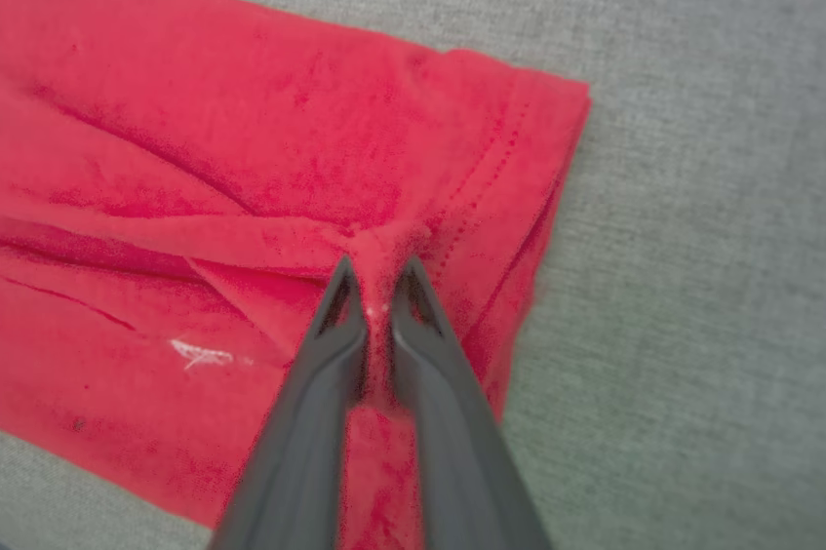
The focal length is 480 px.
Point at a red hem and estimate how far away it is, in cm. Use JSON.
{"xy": [517, 133], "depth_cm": 11.3}
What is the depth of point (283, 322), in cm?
12.2
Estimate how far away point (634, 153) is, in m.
0.118
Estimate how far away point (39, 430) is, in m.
0.147
